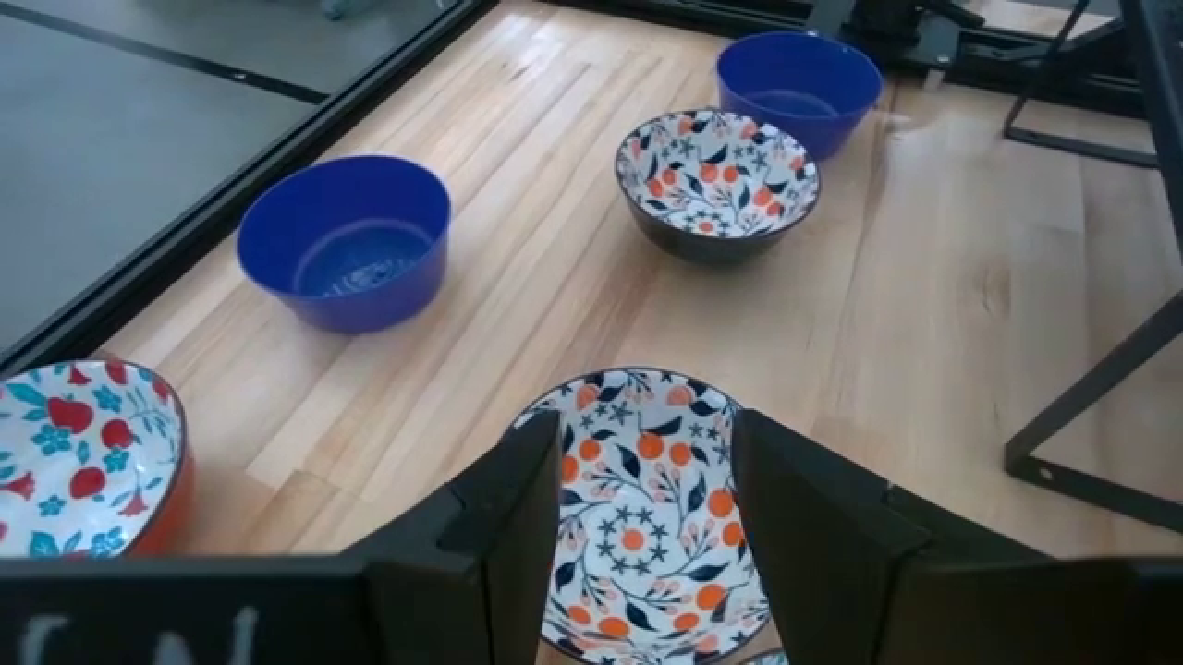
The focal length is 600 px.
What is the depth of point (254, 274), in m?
0.32
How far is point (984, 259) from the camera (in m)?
0.38
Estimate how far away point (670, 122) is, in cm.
38.3
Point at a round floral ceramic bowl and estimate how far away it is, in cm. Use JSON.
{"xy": [97, 460], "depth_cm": 28.2}
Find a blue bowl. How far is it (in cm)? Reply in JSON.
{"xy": [342, 233], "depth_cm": 39.0}
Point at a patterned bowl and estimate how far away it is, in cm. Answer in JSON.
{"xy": [716, 174], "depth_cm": 39.9}
